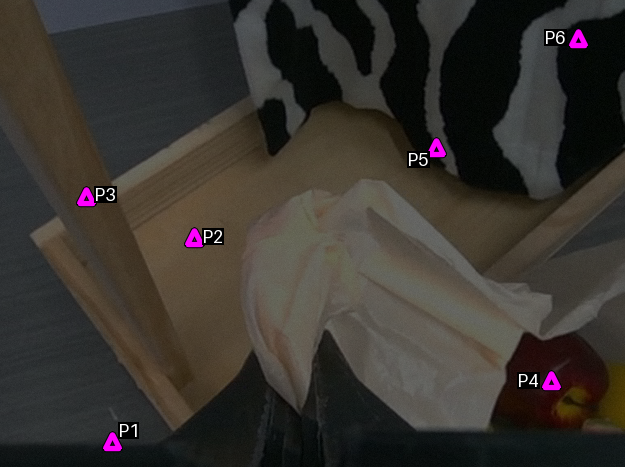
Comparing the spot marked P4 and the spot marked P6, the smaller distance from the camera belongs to the spot marked P4.
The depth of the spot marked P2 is 48.8 cm.
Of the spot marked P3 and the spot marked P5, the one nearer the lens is the spot marked P3.
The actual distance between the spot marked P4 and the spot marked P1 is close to 27.9 cm.
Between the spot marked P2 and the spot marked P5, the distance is 19.4 cm.
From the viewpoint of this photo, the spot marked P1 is 41.8 cm away.
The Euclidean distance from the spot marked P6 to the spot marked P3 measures 31.7 cm.
